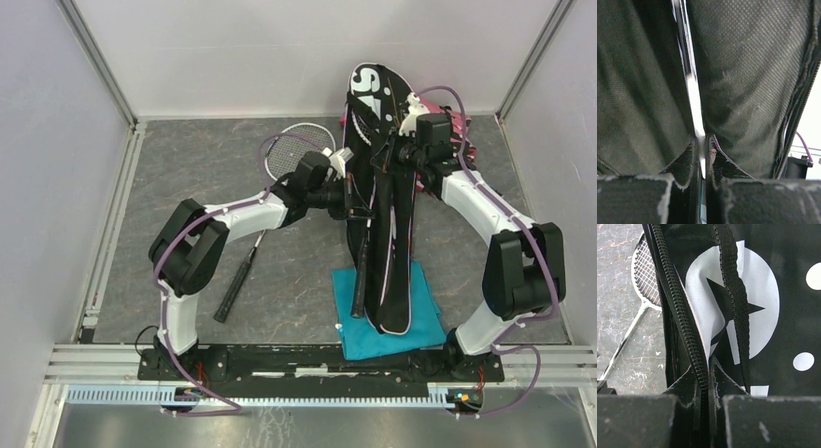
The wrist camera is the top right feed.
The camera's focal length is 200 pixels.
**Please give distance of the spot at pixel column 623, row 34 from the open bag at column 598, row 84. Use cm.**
4.4

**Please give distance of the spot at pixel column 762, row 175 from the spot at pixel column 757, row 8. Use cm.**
14.2

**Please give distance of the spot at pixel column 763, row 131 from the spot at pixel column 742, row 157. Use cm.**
3.3

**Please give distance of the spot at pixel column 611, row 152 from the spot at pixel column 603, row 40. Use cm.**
9.1

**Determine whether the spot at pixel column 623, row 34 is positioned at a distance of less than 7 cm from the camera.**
no

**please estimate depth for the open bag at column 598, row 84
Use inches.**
6.0

